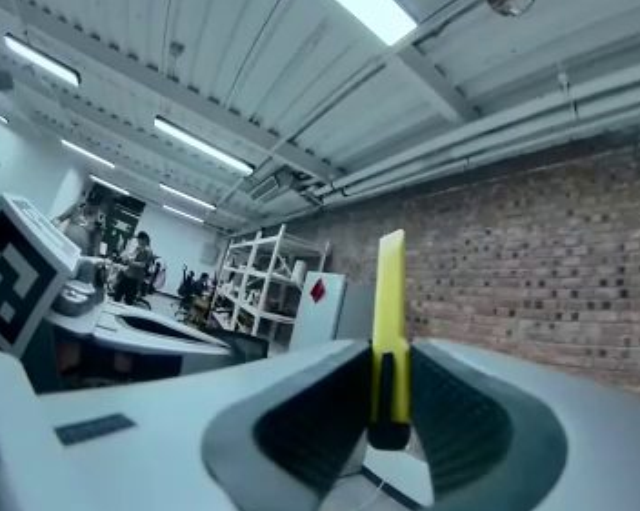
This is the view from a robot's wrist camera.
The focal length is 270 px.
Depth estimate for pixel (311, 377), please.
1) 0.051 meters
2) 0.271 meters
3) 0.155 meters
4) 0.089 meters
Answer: 4)
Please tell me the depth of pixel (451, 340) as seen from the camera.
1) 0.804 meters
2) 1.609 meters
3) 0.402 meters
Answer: 2)
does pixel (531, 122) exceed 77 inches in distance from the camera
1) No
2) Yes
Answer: 1)
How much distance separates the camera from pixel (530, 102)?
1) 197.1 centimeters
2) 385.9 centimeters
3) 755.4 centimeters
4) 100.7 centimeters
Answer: 4)
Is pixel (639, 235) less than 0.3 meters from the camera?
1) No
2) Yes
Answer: 1)
